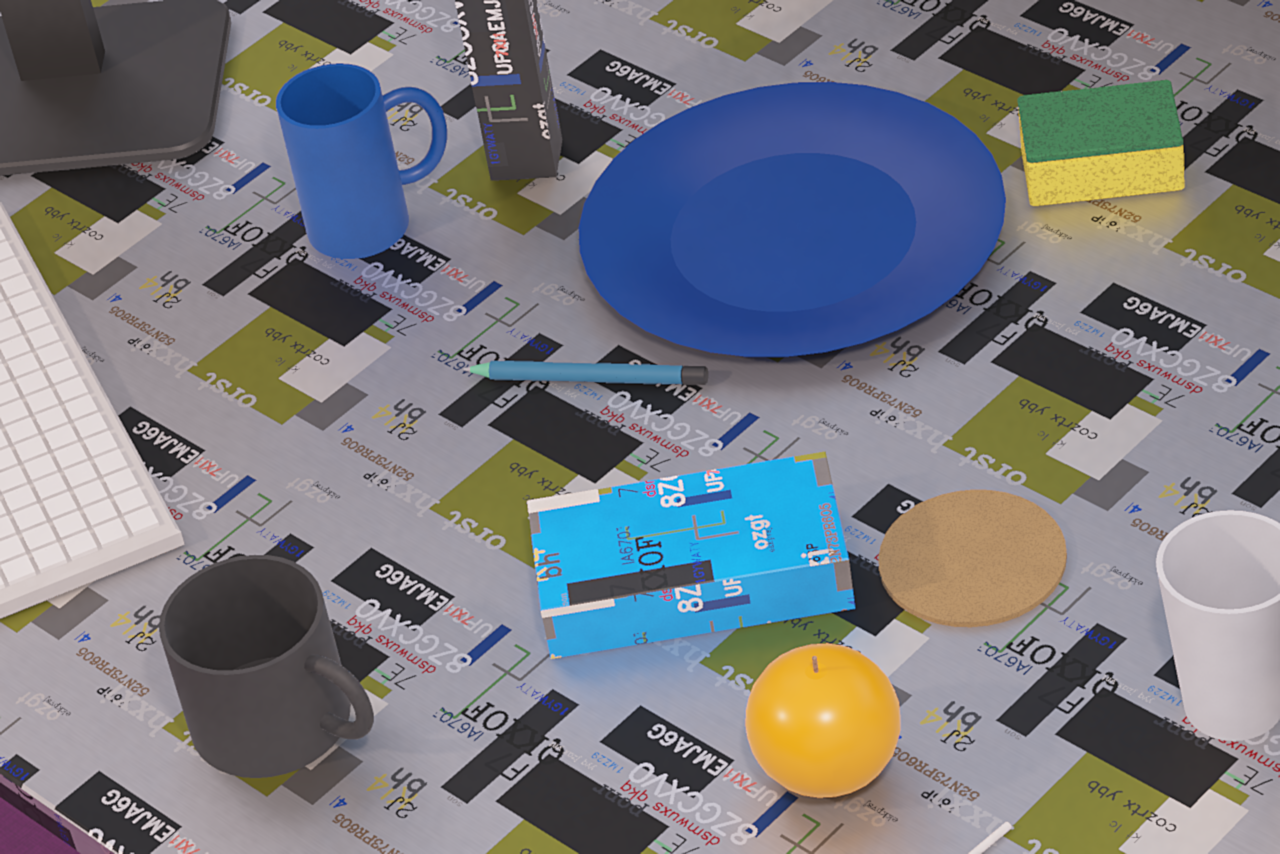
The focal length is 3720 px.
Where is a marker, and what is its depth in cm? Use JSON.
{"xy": [592, 372], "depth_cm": 221.2}
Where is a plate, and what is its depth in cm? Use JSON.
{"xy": [792, 219], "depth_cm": 230.2}
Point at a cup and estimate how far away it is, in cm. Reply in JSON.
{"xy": [1225, 620], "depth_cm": 187.2}
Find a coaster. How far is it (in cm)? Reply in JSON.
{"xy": [972, 558], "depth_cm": 206.5}
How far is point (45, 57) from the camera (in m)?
2.490
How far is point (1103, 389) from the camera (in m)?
2.158
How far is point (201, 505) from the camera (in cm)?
218.4
